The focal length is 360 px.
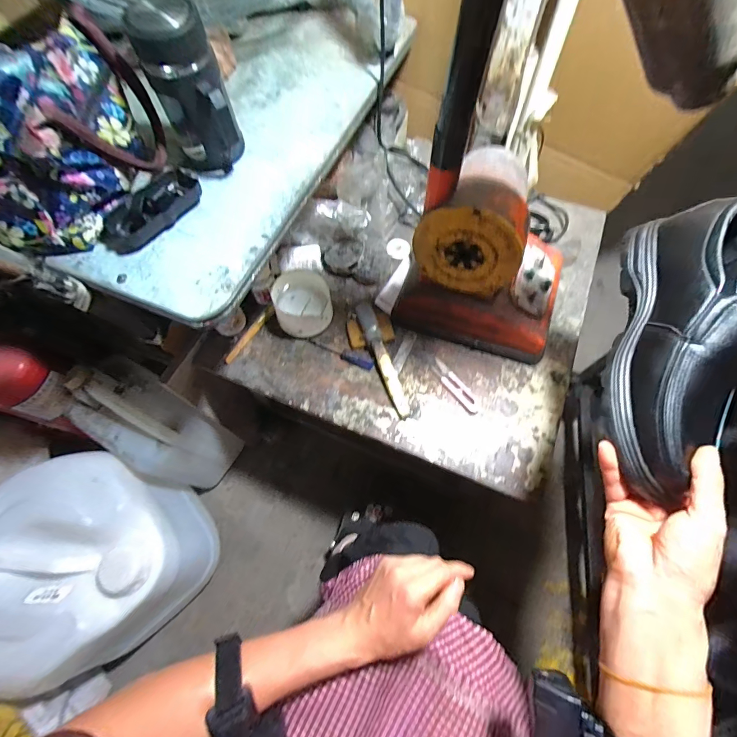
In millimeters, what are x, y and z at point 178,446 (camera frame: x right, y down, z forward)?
(-342, 140, 654)

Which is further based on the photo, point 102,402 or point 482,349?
point 102,402

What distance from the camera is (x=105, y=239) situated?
1.380 feet

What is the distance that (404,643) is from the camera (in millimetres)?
321

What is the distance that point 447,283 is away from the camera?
50.2 cm

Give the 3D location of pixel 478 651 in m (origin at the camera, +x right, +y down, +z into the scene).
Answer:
(0.111, 0.287, 0.369)

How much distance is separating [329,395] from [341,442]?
1.271ft

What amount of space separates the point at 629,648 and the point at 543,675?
66mm

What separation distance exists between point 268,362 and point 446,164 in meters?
0.368

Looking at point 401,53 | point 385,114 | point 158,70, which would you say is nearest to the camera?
point 158,70

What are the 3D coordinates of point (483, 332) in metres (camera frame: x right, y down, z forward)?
(0.173, -0.054, 0.549)

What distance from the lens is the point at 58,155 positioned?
349 mm

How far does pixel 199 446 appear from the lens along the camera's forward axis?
719mm

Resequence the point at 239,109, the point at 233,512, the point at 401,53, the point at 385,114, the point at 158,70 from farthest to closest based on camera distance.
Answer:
the point at 233,512, the point at 385,114, the point at 401,53, the point at 239,109, the point at 158,70

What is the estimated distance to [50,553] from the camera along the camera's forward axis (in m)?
0.538

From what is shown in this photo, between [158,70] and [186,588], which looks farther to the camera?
[186,588]

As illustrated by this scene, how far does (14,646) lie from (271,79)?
88.5 centimetres

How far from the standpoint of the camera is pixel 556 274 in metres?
0.561

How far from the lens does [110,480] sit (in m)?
0.569

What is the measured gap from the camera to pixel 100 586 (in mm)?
526

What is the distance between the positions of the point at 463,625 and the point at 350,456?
54.8cm

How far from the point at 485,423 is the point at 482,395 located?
0.042 m

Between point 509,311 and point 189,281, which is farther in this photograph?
point 509,311
